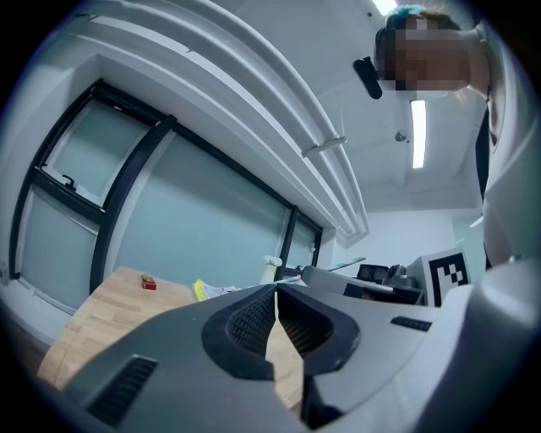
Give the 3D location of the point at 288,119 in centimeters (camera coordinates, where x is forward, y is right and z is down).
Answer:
(81.3, 12.4, -73.9)

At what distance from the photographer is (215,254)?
1032 millimetres

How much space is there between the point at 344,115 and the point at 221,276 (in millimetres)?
2714

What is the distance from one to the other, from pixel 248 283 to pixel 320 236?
1530 mm

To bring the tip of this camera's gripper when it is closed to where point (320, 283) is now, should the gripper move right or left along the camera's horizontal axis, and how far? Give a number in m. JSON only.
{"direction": "right", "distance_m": 0.048}

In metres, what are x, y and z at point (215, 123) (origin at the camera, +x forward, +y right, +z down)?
(0.753, -0.405, -0.680)

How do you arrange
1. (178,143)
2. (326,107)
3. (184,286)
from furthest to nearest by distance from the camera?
(326,107) → (178,143) → (184,286)

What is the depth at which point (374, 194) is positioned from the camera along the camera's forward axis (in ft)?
8.821

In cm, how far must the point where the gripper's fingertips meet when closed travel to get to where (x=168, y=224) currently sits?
102.1

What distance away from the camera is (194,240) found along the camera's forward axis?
91.6 centimetres

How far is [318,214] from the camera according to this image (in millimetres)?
1822

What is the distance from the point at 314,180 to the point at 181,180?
1.354m

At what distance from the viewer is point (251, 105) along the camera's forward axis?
0.780 metres

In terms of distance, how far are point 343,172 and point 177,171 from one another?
1.505 meters

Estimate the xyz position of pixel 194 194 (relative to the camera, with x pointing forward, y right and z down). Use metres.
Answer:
(0.931, -0.625, -0.187)

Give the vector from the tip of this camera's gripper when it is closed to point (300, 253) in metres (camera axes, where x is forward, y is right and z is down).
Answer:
(1.785, 0.428, 0.490)

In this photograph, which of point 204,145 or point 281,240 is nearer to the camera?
point 204,145

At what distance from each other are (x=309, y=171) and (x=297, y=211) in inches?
22.56

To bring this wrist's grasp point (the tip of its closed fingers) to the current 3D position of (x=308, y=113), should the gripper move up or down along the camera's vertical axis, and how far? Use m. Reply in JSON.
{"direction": "up", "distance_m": 0.787}

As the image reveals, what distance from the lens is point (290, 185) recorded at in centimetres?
131.5

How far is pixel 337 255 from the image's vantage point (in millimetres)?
2219

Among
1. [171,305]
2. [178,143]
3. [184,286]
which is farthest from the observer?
[178,143]

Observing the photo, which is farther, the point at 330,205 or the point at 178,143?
the point at 330,205

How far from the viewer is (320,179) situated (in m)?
1.436

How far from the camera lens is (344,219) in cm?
216.5

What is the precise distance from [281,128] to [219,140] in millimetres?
533

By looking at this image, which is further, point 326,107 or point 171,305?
point 326,107
